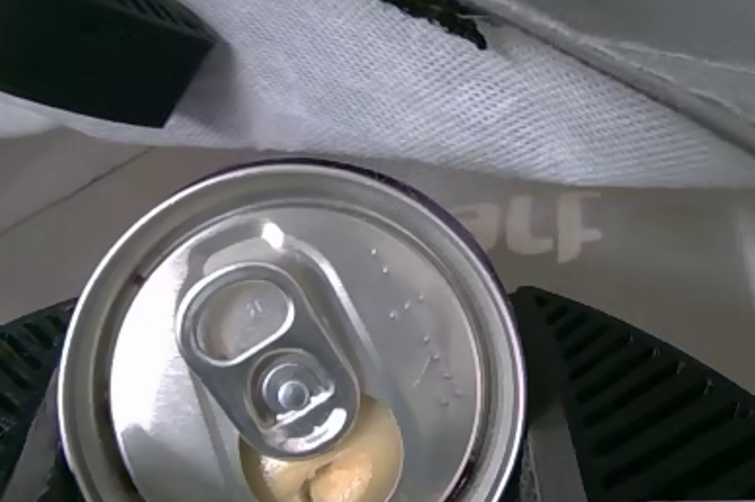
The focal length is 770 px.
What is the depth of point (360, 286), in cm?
9.1
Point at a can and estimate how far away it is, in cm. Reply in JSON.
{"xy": [294, 384], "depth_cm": 8.7}
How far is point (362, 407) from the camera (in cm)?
9.1
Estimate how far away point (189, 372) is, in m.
0.089
